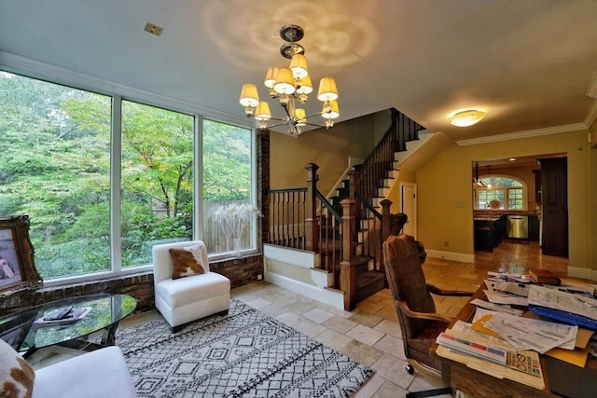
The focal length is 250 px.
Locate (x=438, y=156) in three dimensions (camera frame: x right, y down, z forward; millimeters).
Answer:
(3418, -1045, 6094)

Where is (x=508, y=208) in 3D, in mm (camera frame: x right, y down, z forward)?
(8135, 361, 9680)

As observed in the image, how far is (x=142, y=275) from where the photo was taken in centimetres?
316

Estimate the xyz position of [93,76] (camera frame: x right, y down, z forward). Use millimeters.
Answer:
(-2338, -1395, 2857)

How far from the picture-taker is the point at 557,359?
0.90m

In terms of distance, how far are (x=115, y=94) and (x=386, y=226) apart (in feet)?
13.5

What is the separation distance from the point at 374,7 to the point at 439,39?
75 cm

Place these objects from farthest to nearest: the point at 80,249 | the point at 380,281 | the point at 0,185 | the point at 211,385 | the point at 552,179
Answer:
the point at 552,179, the point at 380,281, the point at 80,249, the point at 0,185, the point at 211,385

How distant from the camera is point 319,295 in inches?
137

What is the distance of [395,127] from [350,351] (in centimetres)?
515

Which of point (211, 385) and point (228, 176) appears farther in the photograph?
point (228, 176)

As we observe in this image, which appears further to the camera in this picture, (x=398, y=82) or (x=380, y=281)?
(x=380, y=281)

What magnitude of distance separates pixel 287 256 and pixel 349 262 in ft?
3.70

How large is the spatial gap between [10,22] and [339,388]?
3836mm

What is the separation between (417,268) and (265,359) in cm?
153

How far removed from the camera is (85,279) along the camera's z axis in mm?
2877

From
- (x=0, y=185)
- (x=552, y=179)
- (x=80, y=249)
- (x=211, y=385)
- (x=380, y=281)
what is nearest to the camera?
(x=211, y=385)

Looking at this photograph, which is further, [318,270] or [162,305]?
[318,270]

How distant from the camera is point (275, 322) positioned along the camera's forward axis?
9.47 ft

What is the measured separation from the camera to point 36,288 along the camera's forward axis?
243 cm

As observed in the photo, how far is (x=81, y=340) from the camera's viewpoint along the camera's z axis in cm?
223

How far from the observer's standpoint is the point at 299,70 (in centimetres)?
188

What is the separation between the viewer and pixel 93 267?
2.99m
